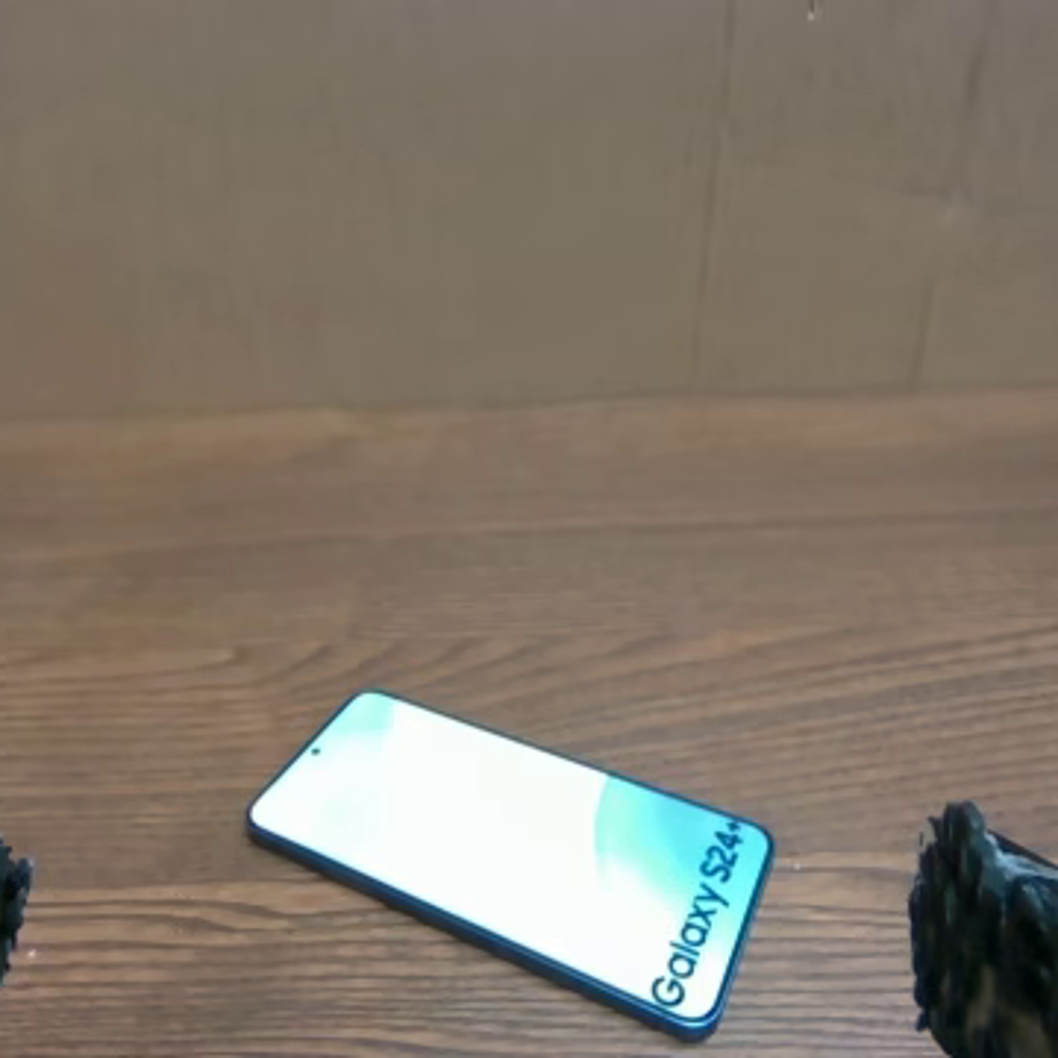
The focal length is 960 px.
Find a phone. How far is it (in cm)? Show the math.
Pixel: (577, 868)
Endpoints: (308, 744), (741, 941)
Size in the image = √((741 - 308)² + (941 - 744)²) = 476 px
True size ≈ 15.1 cm
Distance = focal length × true size / size in the image = 960 × 15.1 / 476 = 30.5 cm
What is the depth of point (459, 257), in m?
0.57
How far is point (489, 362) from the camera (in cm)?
60.5
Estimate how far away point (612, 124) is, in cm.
54.0
